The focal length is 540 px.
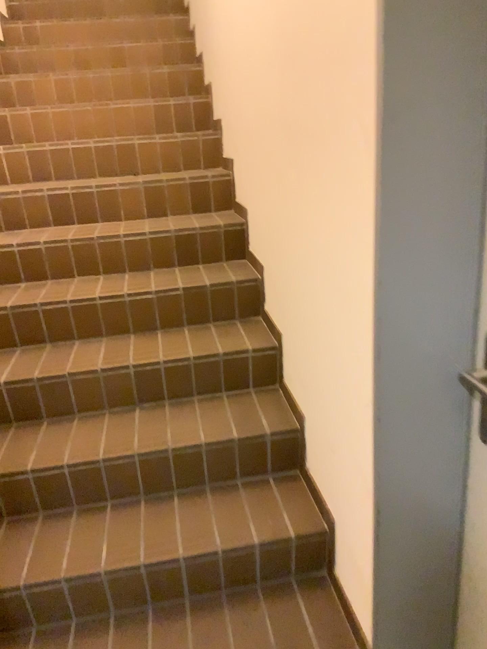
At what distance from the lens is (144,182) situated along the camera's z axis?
2588mm

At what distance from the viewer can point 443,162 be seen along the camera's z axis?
2.96 ft

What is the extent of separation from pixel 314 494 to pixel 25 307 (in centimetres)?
125

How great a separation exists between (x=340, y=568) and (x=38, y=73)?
2.99m

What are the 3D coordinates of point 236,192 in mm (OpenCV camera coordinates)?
(-30, -572, 2469)

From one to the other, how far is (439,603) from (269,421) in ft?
2.56

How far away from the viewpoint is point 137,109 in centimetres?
297

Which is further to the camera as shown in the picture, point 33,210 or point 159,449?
point 33,210

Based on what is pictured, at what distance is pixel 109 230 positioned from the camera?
2.39 metres

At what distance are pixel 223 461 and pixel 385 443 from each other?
2.50 feet

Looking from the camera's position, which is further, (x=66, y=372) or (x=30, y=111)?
(x=30, y=111)

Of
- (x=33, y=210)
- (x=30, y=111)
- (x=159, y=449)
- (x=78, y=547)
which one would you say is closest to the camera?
(x=78, y=547)

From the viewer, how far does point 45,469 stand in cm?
163

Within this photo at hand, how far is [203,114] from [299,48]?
1675 mm

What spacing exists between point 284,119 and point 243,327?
845 millimetres

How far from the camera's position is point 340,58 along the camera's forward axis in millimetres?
1055

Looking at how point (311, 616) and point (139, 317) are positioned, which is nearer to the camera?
point (311, 616)

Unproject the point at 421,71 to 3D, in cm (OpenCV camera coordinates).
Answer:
(28, -39, 85)

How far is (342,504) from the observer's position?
144 cm

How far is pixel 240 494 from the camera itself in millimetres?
1726

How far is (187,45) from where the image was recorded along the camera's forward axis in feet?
10.9

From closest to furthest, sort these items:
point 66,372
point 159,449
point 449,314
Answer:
point 449,314 < point 159,449 < point 66,372

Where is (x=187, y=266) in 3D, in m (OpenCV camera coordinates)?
(-0.23, -0.22, 2.30)
